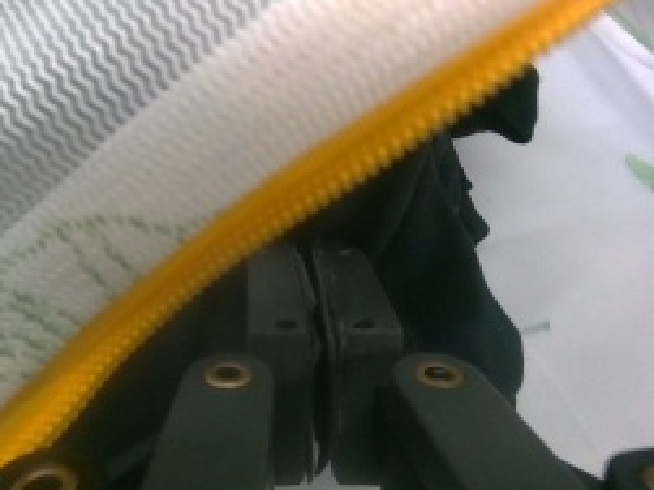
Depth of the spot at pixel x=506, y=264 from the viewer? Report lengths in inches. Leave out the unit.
7.3
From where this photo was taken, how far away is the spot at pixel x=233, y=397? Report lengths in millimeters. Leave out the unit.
65
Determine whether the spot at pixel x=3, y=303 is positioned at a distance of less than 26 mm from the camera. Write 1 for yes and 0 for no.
0
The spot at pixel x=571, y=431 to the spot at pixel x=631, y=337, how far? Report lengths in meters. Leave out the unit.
0.044
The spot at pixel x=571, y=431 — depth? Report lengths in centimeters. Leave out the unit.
16.1
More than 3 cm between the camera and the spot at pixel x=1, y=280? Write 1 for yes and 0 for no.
1
